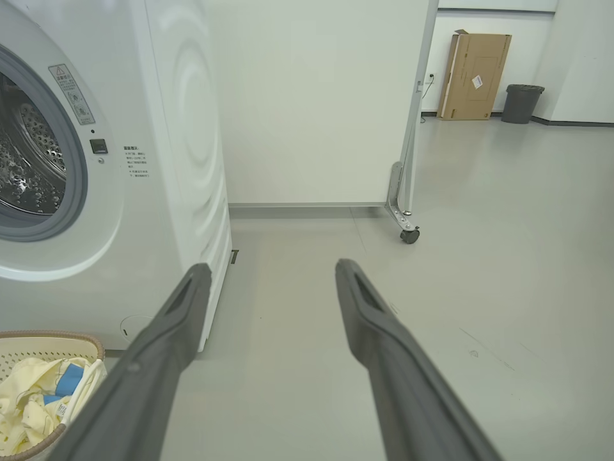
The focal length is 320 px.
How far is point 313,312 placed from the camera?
0.829m

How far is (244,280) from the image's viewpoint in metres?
0.926

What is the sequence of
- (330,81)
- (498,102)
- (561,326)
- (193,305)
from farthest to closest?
(498,102)
(330,81)
(561,326)
(193,305)

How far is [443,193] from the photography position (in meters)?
1.515

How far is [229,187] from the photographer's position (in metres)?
1.165

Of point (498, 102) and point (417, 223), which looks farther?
point (498, 102)

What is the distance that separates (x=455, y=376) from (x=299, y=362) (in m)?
0.321

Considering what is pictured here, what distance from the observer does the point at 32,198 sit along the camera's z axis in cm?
56.4

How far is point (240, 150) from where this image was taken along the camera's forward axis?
110.1cm

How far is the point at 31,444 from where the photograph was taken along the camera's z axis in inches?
17.52

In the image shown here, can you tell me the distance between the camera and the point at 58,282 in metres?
0.549

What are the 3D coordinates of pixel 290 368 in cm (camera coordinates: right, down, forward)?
(-3.6, 29.4, 68.0)

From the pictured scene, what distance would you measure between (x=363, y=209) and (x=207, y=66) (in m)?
0.866

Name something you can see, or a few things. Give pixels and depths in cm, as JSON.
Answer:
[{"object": "wheeled partition", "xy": [409, 159], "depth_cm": 117.5}]

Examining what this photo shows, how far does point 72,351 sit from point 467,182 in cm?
168.9

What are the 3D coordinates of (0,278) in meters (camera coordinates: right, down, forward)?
(-0.581, 0.092, 0.540)

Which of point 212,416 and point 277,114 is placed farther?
point 277,114

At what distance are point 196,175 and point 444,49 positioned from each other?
2.970 metres
